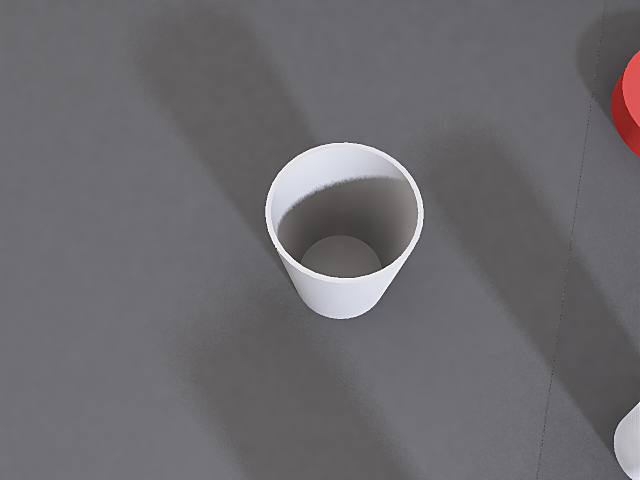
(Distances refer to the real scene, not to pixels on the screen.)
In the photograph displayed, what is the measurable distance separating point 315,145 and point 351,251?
0.295 feet

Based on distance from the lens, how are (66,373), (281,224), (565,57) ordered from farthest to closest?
(565,57), (66,373), (281,224)

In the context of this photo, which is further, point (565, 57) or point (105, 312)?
point (565, 57)

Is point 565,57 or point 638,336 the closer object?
point 638,336

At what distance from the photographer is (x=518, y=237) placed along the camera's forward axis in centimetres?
52.1

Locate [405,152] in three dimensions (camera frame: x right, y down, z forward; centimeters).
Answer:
(6.2, -6.3, 55.0)

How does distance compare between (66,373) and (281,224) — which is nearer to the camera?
(281,224)

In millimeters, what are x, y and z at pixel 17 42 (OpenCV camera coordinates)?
(-236, -154, 593)

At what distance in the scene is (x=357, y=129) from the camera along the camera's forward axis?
55.9cm

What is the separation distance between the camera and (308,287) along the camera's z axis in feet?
1.43

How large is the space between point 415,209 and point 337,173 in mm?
59

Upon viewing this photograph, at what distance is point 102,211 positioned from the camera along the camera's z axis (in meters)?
0.53

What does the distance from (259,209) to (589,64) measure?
27.9 cm

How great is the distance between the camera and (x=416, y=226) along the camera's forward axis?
419mm

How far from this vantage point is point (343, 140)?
55.5 cm

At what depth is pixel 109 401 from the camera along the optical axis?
1.554 feet

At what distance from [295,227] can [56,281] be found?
0.17 meters

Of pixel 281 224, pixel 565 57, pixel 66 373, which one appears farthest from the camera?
pixel 565 57

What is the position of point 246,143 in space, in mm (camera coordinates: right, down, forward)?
(-54, -70, 554)

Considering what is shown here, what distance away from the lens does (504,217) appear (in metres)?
0.53

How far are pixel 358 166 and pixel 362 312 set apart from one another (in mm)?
99

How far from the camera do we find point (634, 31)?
1.957 ft

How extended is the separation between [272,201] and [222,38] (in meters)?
0.22
